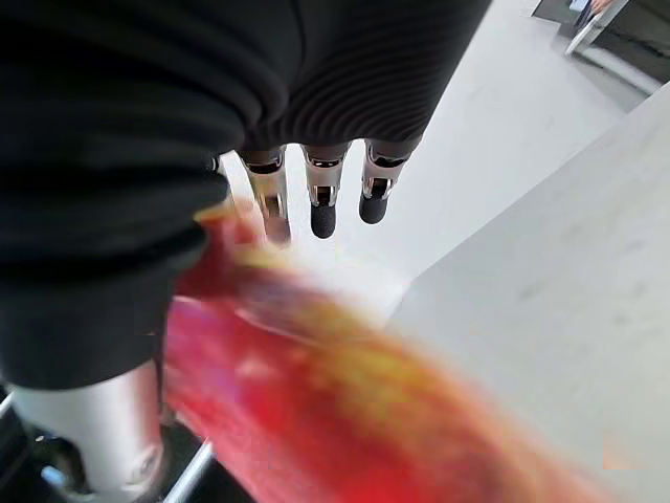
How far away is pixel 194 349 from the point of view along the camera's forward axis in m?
0.09

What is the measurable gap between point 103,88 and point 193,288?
73mm

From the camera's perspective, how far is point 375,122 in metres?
0.09

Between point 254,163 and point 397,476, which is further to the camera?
point 254,163

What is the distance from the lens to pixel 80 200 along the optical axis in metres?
0.04

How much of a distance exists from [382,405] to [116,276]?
72 millimetres

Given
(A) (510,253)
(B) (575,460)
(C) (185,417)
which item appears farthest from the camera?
(A) (510,253)

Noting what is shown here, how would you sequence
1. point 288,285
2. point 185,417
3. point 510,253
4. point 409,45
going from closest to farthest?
point 409,45, point 185,417, point 288,285, point 510,253

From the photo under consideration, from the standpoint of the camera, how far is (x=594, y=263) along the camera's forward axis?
40.1 centimetres

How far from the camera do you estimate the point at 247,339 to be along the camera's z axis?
0.10 meters

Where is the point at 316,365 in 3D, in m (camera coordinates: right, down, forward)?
(-0.001, 0.028, 0.096)

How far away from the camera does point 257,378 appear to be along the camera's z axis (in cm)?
8.8

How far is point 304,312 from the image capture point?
119mm

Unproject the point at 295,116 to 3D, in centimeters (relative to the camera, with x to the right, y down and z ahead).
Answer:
(-0.6, -3.7, 8.1)

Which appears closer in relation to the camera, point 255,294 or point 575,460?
point 255,294

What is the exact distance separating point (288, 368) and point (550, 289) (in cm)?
47.1

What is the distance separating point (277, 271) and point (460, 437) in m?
0.08

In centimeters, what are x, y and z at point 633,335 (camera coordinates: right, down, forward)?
(26.2, 5.7, 27.4)

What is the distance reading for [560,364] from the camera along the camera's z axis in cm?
32.3

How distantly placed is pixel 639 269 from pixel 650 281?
2.9cm

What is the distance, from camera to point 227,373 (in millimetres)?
89

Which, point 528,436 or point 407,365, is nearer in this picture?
point 407,365

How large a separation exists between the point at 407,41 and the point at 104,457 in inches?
3.63
